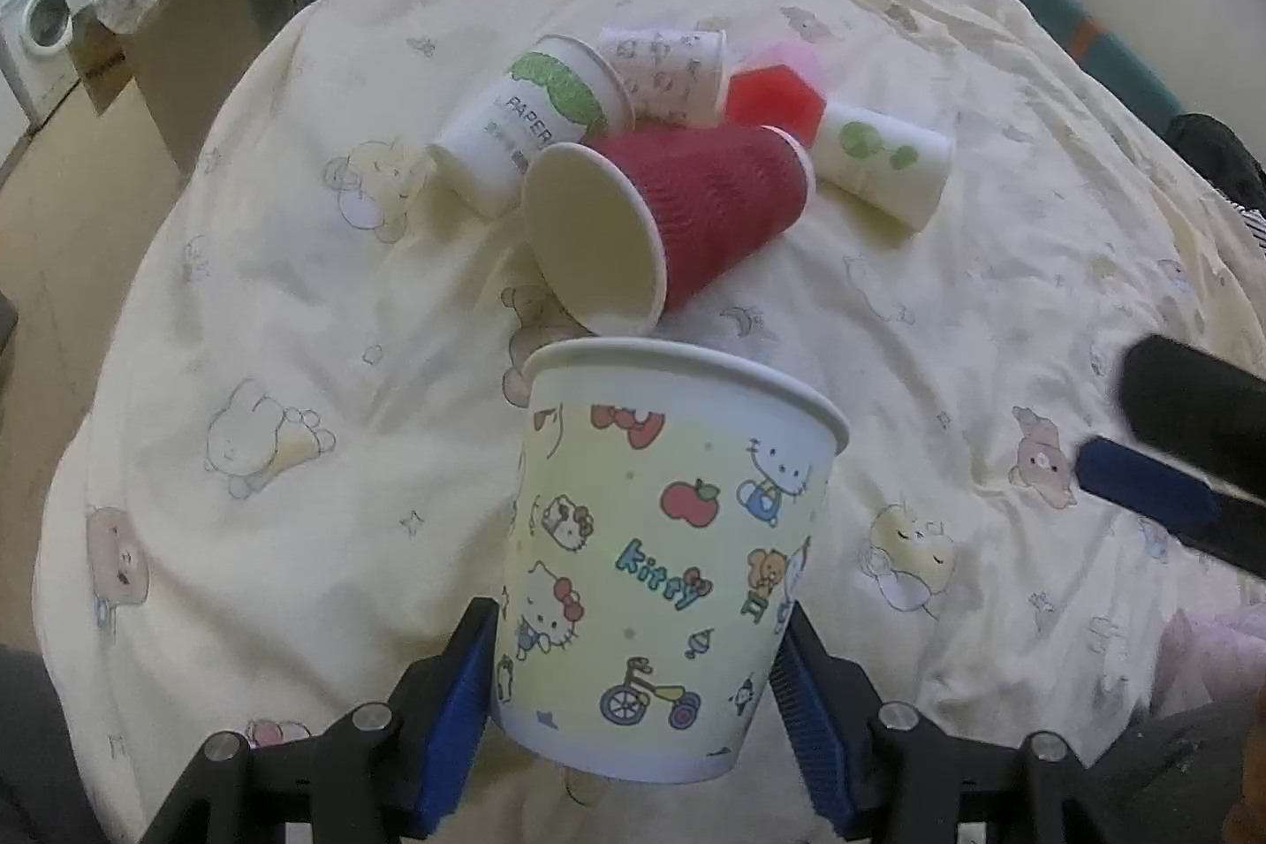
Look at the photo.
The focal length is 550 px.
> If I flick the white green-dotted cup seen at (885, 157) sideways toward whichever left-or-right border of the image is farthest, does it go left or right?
Left.
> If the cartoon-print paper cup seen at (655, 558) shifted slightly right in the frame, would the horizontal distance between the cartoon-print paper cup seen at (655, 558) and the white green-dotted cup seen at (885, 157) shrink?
Yes.
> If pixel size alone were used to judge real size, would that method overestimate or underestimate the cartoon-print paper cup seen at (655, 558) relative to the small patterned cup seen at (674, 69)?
Overestimate.
